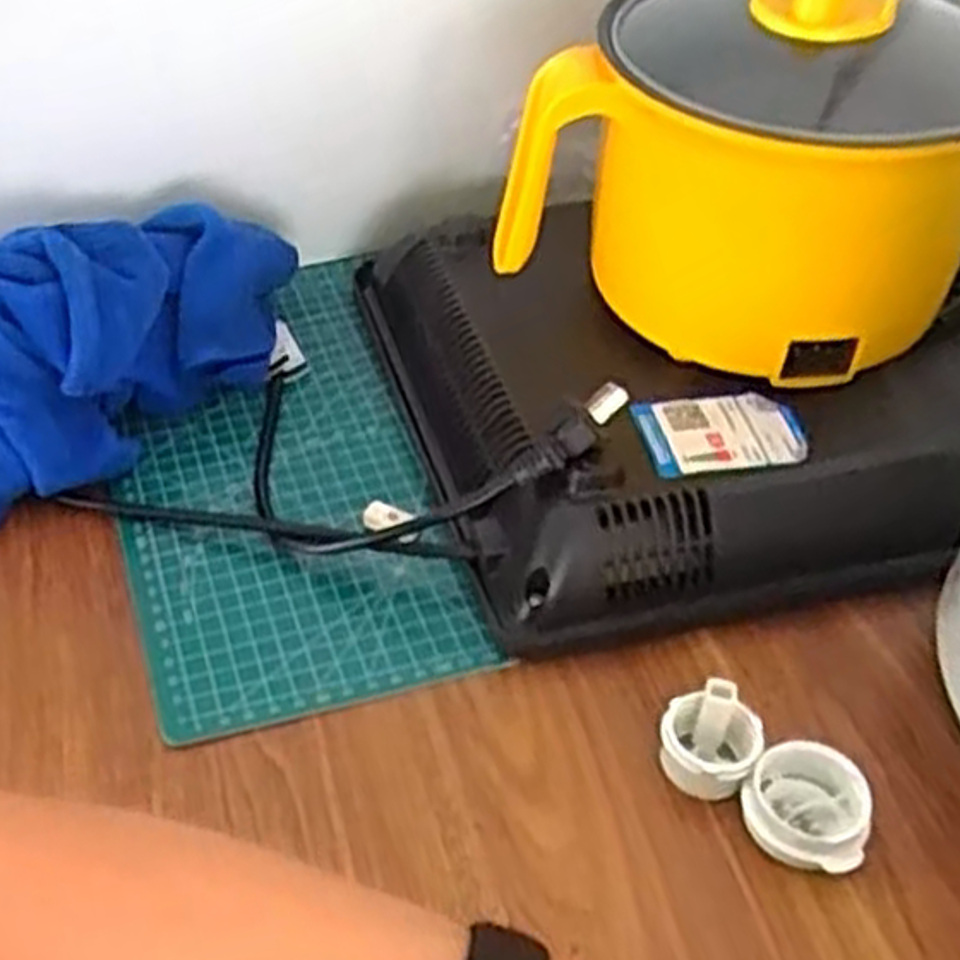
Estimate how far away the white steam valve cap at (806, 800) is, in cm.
42.4
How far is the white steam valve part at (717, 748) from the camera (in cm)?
44.1
